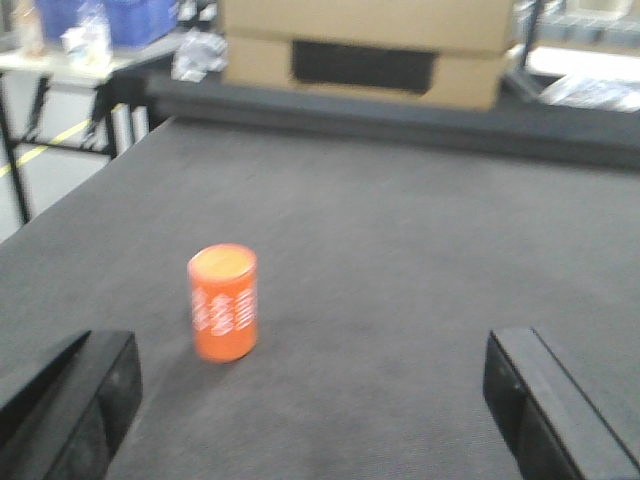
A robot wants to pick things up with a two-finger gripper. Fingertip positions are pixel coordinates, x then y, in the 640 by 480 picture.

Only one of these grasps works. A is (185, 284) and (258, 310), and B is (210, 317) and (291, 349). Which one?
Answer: A

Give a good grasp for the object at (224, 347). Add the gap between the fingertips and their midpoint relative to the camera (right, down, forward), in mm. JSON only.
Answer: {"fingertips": [[178, 299], [267, 294]], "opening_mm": 67, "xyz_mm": [-67, 59, 381]}

